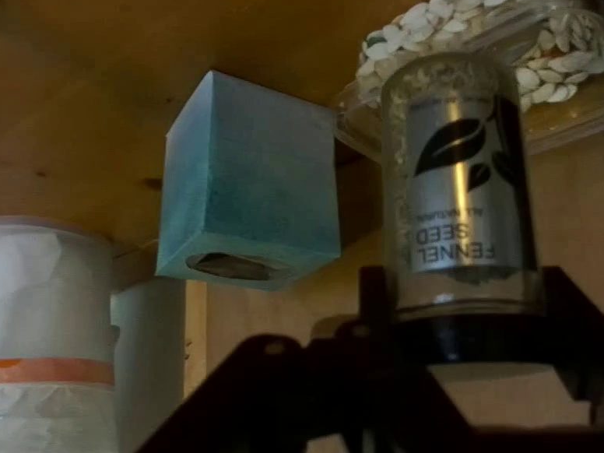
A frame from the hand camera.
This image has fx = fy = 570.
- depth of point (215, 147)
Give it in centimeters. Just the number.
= 41.5
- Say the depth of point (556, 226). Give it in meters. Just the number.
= 0.401
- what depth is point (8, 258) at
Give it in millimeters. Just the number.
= 690
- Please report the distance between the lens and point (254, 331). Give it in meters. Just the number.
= 0.583
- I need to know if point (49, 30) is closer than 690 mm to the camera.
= Yep
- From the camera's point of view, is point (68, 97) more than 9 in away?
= Yep
